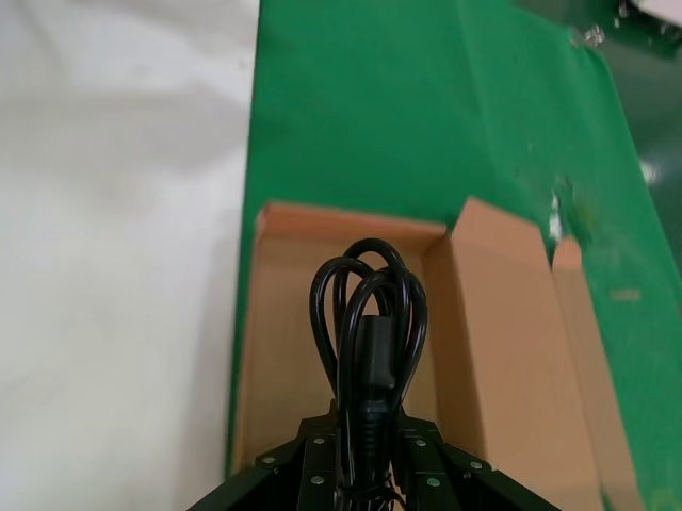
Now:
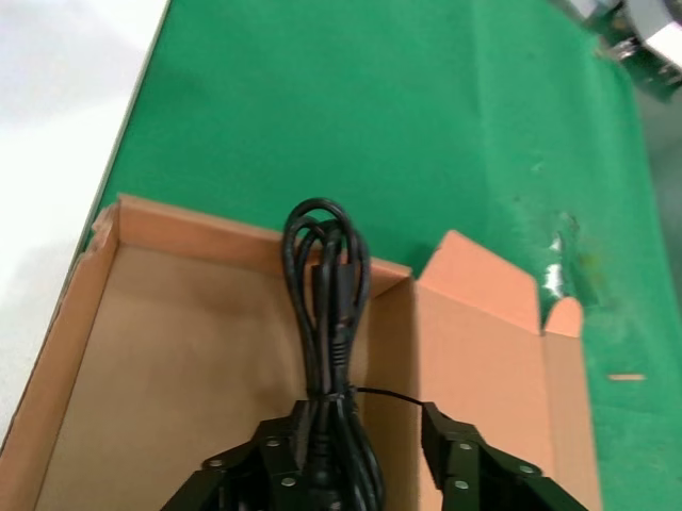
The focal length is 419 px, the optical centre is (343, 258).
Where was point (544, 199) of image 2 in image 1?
[540, 169]
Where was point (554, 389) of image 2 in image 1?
[565, 306]
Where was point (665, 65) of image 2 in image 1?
[664, 25]
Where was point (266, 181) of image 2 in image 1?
[339, 185]
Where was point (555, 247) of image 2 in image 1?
[553, 204]
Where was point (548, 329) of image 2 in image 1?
[555, 265]
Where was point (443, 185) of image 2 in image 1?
[460, 170]
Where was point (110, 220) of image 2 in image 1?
[264, 219]
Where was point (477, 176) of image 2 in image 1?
[485, 159]
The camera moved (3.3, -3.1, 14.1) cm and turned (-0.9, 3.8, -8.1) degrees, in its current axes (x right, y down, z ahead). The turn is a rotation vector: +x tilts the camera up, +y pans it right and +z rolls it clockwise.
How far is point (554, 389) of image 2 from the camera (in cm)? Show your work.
Same point in image 1: (565, 306)
Lens distortion: small
Without the rotation = (565, 306) rotated by (0.9, -3.8, 8.1) degrees = (522, 326)
Disparity in y = 326 − 389 = -63 px
Pixels from centre = 326 − 258 = 68 px
Depth = (focal length × move down − pixels from centre × move ahead) / disparity = (419 × (-3.1) − 68 × 14.1) / (-63) = (-1298.9 − 958.8) / (-63) = -2257.7 / (-63) = 35.8 cm
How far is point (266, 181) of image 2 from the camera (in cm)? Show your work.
Same point in image 1: (339, 185)
Lens distortion: small
Without the rotation = (339, 185) rotated by (0.9, -3.8, 8.1) degrees = (322, 176)
Disparity in x = 322 − 266 = 56 px
Pixels from centre = 322 − 343 = -21 px
Depth = (focal length × move right − pixels from centre × move ahead) / disparity = (419 × 3.3 − (-21) × 14.1) / 56 = (1382.7 − (-296.1)) / 56 = 1678.8 / 56 = 30.0 cm
